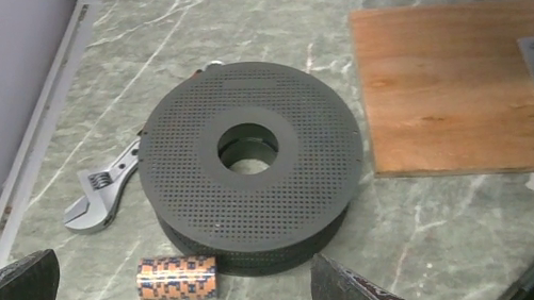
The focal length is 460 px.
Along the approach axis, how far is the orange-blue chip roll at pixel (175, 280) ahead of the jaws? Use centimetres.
~12.1 cm

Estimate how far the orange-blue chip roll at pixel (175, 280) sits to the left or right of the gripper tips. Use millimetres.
17 mm to the left

